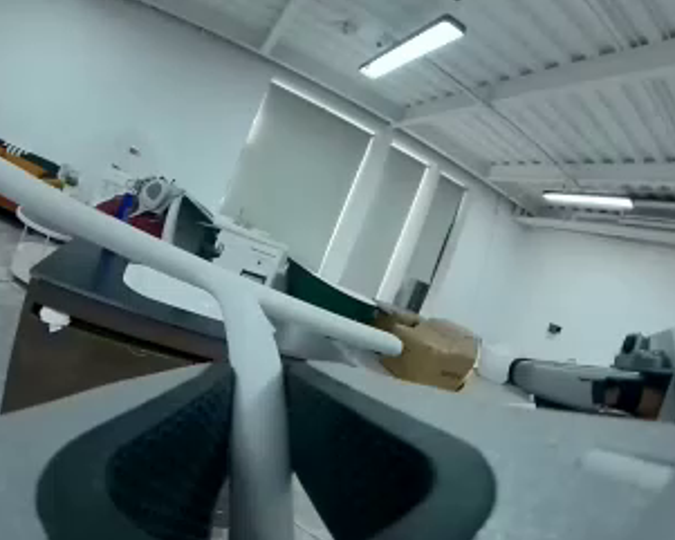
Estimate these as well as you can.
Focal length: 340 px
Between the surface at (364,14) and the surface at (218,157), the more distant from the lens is the surface at (218,157).
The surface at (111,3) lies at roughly 2.40m from the camera.
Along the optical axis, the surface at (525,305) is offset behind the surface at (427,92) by 2.14m.
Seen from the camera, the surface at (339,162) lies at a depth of 4.28m.
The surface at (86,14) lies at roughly 2.32m from the camera.
